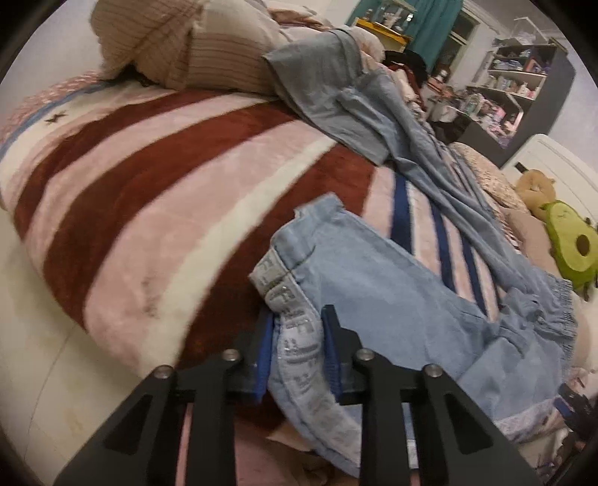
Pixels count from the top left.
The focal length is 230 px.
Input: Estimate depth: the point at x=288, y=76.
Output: 297 mm
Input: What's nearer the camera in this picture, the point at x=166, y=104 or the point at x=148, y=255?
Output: the point at x=148, y=255
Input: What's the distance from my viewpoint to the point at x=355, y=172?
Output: 281 mm
